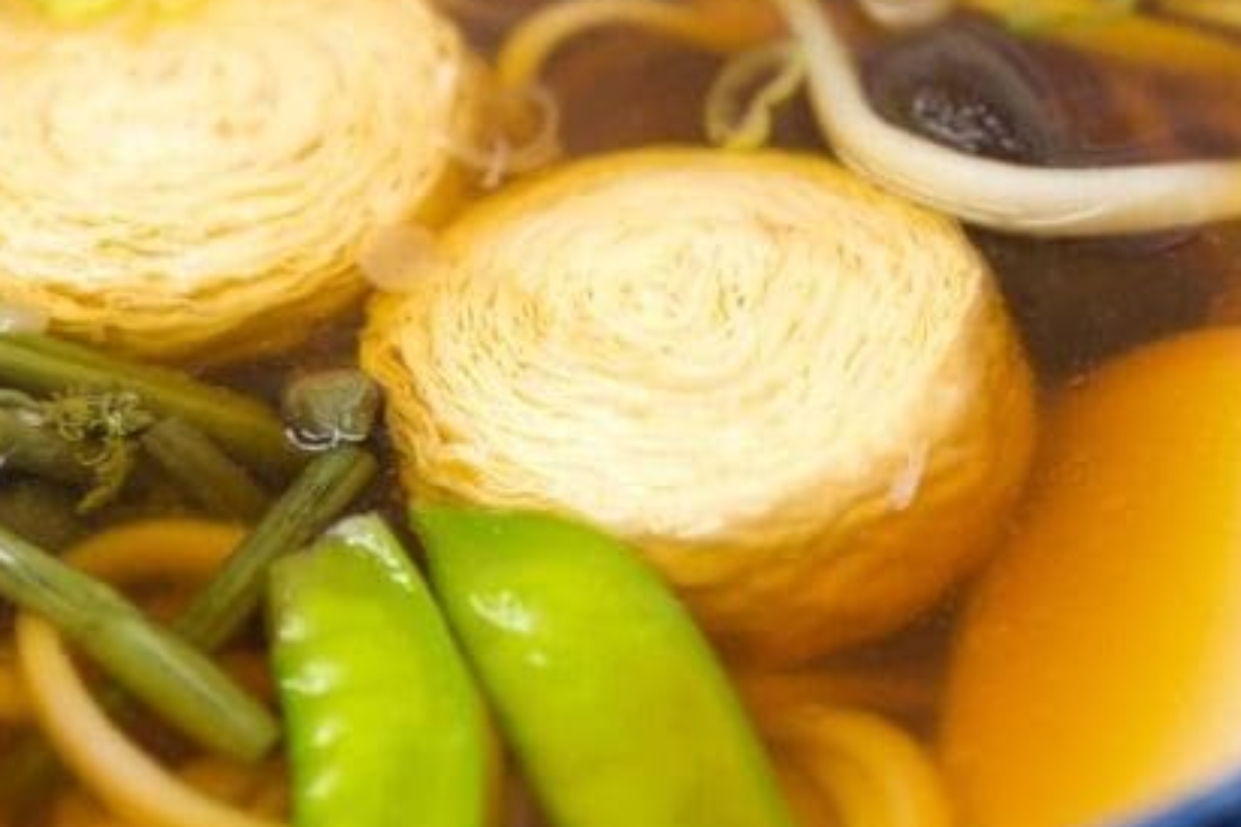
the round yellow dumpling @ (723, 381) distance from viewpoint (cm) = 31.4
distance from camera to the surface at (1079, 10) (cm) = 36.2
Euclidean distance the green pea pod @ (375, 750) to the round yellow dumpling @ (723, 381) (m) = 0.045
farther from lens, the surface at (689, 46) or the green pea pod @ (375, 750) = surface at (689, 46)
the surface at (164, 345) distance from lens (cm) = 32.4
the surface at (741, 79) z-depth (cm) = 35.7
